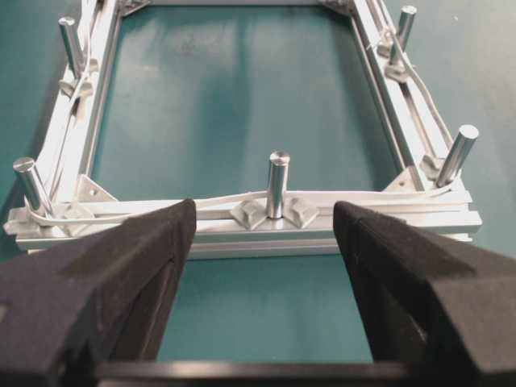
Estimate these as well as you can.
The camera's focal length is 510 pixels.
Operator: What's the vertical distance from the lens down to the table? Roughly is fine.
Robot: 30 centimeters.
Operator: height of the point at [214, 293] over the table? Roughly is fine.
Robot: 0 centimeters.
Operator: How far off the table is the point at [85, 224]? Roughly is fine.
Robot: 3 centimeters.
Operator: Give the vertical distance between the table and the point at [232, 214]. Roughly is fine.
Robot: 3 centimeters.
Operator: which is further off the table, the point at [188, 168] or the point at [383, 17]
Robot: The point at [383, 17].
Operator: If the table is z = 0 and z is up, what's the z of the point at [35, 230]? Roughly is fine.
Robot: 3 centimeters.
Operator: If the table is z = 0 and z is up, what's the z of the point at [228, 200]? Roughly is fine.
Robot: 3 centimeters.
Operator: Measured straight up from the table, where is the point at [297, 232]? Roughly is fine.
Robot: 3 centimeters.
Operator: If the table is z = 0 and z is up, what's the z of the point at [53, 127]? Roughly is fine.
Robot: 3 centimeters.
